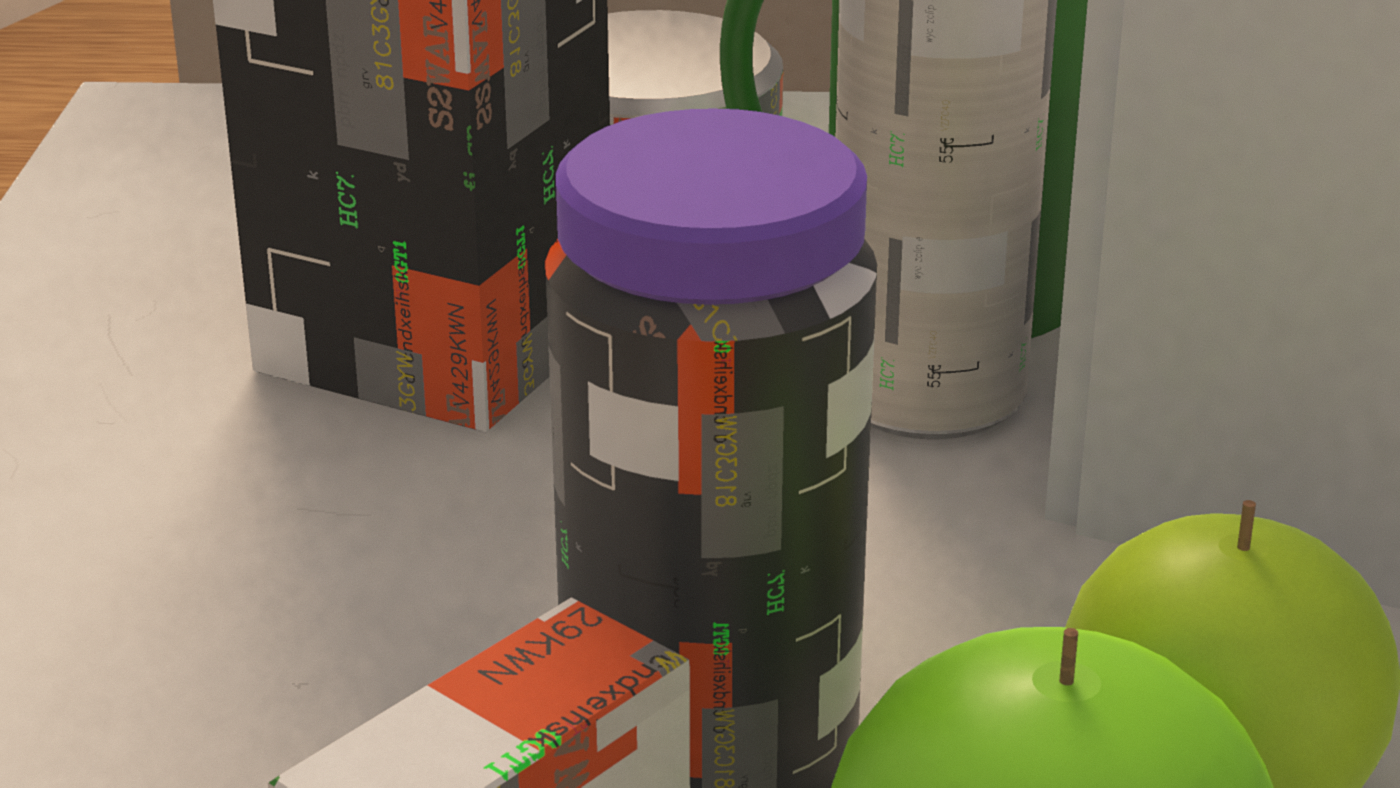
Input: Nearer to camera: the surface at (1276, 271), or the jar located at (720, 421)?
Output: jar located at (720, 421)
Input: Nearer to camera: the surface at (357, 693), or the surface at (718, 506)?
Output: surface at (718, 506)
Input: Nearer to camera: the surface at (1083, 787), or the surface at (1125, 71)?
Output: surface at (1083, 787)
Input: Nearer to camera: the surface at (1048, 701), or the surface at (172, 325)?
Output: surface at (1048, 701)
